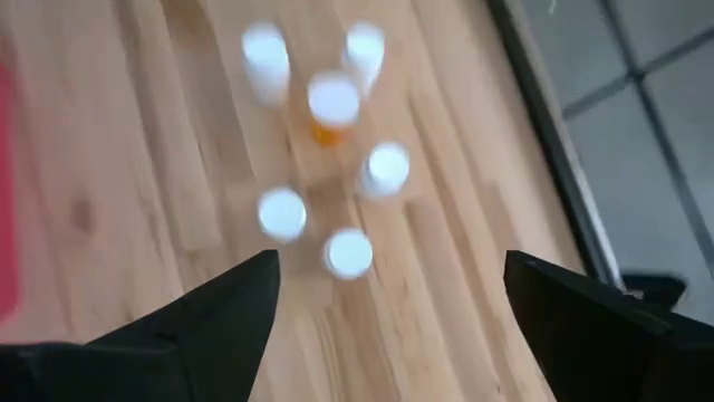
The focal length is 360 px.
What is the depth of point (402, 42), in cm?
41.0
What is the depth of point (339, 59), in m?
0.392
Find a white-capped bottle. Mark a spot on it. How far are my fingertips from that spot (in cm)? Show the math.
Where the fingertips would meet: pixel (396, 264), depth ≈ 10.9 cm
White-capped bottle: pixel (266, 61), depth ≈ 30.2 cm
Ahead = object depth - fingertip depth = 30.2 - 10.9 = 19.3 cm
Right of the fingertips ≈ -9.0 cm
Down from the fingertips ≈ -13.6 cm
Total distance = √(ahead² + right² + down²) = √(19.3² + (-9.0)² + (-13.6)²) = 25.3 cm
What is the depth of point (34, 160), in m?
0.319
